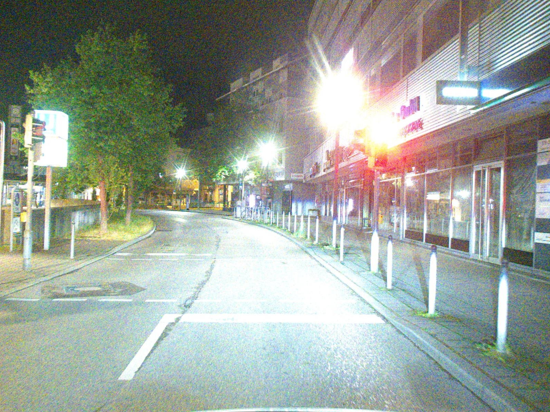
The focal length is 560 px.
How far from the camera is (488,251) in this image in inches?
557

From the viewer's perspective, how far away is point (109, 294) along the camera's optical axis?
9090mm

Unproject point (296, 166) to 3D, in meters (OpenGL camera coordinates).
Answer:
(2.10, 3.66, -54.03)

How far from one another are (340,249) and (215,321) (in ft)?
33.9

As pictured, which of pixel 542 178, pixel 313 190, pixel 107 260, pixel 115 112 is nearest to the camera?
pixel 542 178

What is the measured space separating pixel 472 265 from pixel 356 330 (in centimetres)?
742

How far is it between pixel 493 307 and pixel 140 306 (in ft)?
16.8

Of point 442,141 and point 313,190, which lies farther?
point 313,190

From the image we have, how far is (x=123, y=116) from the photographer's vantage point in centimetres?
2057

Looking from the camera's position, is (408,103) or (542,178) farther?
(408,103)

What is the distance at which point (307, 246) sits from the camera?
696 inches

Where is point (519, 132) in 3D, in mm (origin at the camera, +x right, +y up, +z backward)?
(6438, 1860, -14636)

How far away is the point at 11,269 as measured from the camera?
11.7m

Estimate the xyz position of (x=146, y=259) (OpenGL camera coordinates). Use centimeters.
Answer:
(-340, -134, -1467)

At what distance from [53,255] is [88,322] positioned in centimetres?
826

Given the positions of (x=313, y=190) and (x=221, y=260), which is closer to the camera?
(x=221, y=260)

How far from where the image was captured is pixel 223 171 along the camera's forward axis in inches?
2140

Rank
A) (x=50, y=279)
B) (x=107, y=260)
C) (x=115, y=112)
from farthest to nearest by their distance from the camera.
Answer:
(x=115, y=112)
(x=107, y=260)
(x=50, y=279)

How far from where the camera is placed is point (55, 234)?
1912 centimetres

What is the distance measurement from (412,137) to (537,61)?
7.33 metres

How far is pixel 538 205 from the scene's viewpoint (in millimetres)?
11878

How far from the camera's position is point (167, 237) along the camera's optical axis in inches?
913

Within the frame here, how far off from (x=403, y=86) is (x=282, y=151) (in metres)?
37.2
